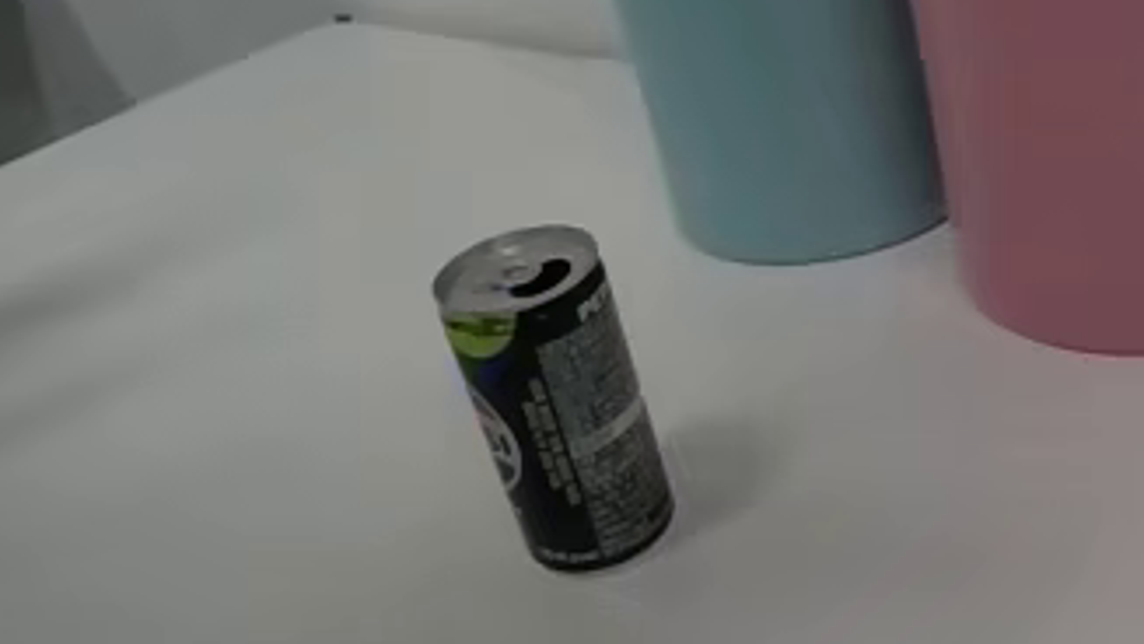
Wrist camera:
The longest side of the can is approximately 111 mm.
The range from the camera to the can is 415 mm.
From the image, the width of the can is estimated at 49 mm.
